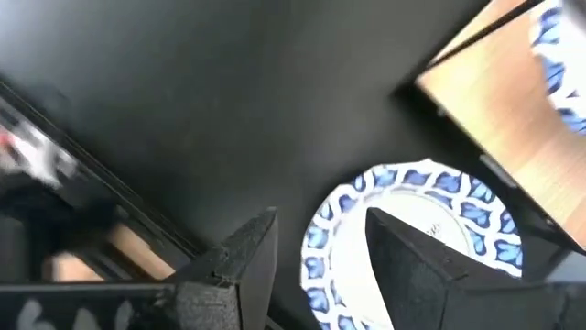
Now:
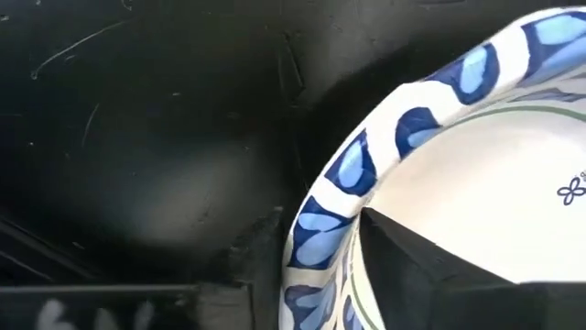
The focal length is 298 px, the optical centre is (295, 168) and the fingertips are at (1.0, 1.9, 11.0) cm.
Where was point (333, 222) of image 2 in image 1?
[319, 231]
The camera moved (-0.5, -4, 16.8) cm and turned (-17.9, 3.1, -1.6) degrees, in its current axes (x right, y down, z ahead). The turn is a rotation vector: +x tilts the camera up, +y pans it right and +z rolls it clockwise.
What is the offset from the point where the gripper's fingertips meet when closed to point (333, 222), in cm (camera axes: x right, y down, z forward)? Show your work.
Match in image 1: (319, 231)
Lens distortion: small
Corrected for the turn = (319, 231) rotated by (17.9, -3.1, 1.6) degrees = (302, 137)
Disparity in y = 137 - 222 = -85 px
Pixels from centre = 137 - 168 = -31 px
Depth = (focal length * move down - pixels from centre * move ahead) / disparity = (298 * (-4) - (-31) * 16.8) / (-85) = (-1192 - (-520.8)) / (-85) = -671.2 / (-85) = 7.9 cm
Right of the camera = (x - centre x) * depth / focal length = (333 - 295) * 7.9 / 298 = 1.0 cm
Down from the camera = (y - centre y) * depth / focal length = (222 - 168) * 7.9 / 298 = 1.4 cm
Offset = (right, down, depth) - fingertips = (1.0, 1.4, 7.9) - (1.0, 1.9, 11.0) = (0.0, -0.5, -3.1) cm
Between the fingers? maybe
